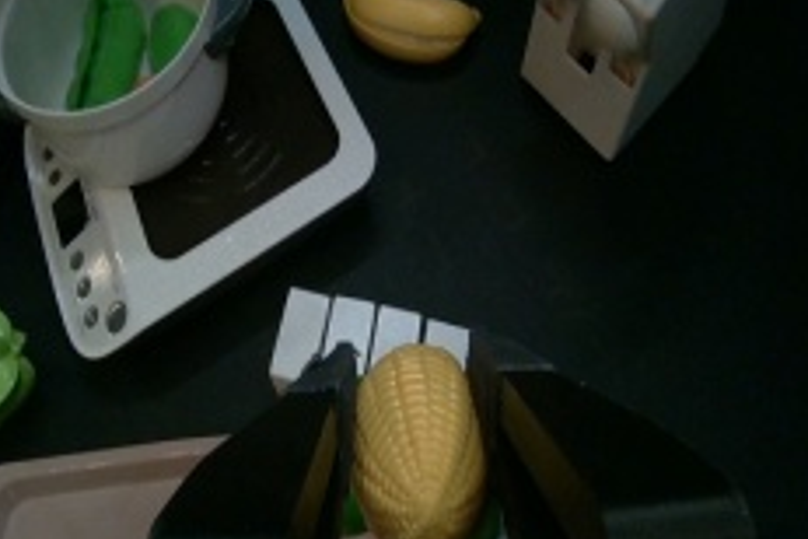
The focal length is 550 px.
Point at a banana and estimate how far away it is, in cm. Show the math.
Pixel: (400, 22)
Edges: (343, 6), (464, 38)
Span in pixels = √((464 − 343)² + (38 − 6)²) = 125 px
Real span ≈ 7.9 cm
Depth = focal length × real span ÷ span in pixels = 550 × 7.9 ÷ 125 = 34.8 cm
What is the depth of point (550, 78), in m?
0.32
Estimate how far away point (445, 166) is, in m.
0.33
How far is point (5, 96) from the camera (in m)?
0.24
